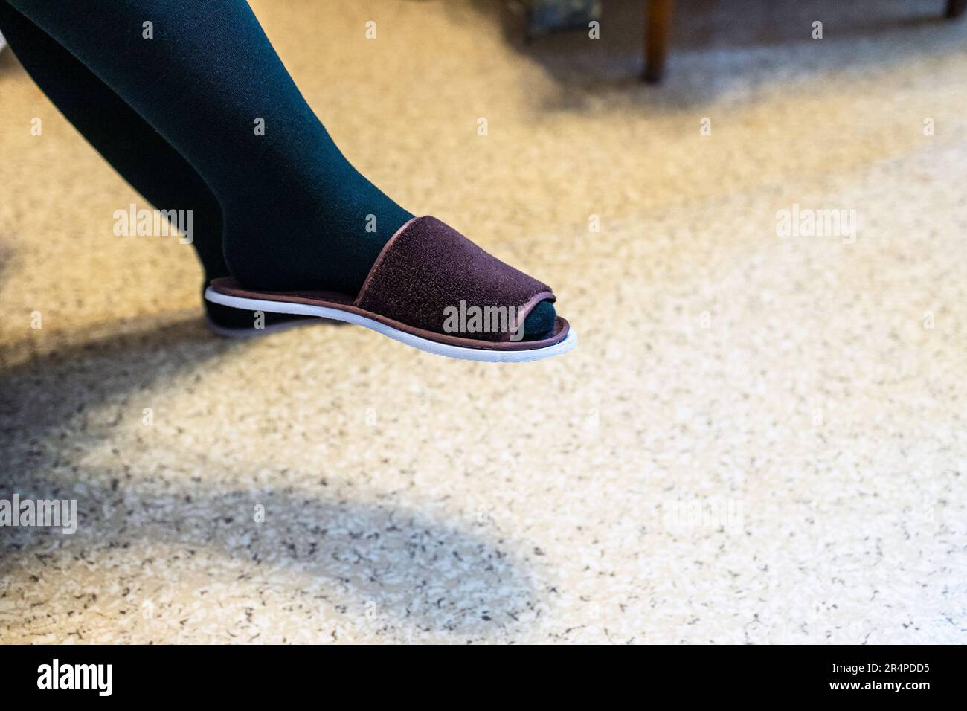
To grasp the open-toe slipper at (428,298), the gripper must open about 0.090 m.
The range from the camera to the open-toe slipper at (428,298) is 0.948 m.
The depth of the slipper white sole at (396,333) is 0.958 m.
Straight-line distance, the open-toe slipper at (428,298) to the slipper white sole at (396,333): 0.034 m.
